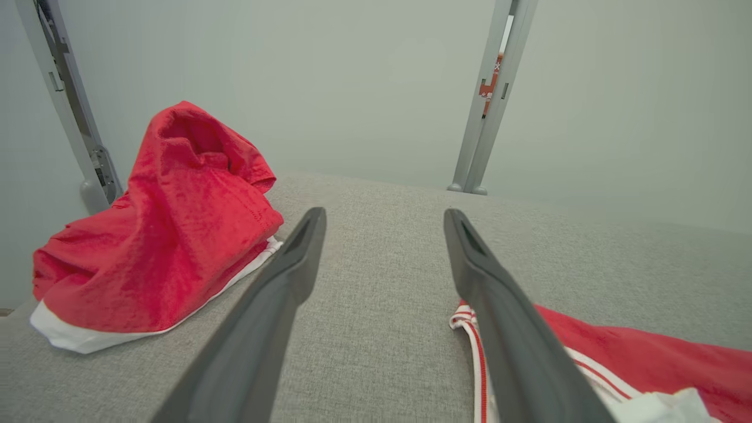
Looking at the picture, what's the actual width of the red cloth at 137,263 in cm? 18.7 centimeters wide.
Looking at this photo, what's the depth of the red cloth at 137,263 in cm? 18.8 centimeters.
